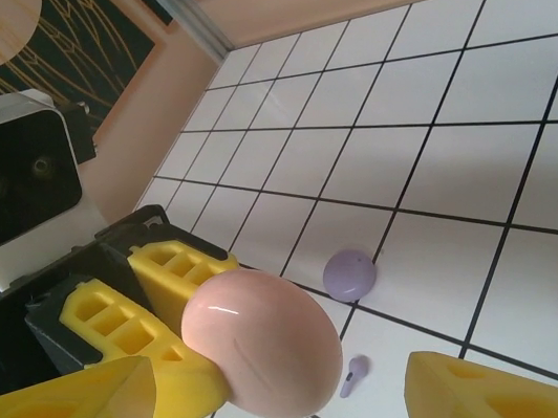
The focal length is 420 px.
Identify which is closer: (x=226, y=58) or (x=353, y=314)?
(x=353, y=314)

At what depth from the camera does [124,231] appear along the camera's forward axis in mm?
172

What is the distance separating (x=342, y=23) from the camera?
63.4cm

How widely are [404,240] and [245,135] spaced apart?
0.340m

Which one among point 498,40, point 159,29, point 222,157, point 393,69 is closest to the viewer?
point 498,40

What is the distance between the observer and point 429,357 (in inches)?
3.29

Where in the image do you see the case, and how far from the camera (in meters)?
(261,345), 0.106 meters

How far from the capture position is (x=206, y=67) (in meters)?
0.884

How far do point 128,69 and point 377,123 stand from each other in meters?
0.522

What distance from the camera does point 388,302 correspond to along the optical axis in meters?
0.354

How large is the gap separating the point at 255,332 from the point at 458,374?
0.049m

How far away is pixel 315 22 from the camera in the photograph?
0.693 meters

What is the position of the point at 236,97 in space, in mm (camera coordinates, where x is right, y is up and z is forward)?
(-73, 191, 719)

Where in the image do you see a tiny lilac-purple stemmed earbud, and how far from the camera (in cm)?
[355,375], 33.5 cm

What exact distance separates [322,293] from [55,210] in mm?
290

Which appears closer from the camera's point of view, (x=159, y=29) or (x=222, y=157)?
(x=222, y=157)

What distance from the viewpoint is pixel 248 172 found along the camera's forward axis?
0.584 meters

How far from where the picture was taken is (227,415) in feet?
1.288

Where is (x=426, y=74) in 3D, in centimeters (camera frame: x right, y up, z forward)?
(16.4, 14.9, 46.8)
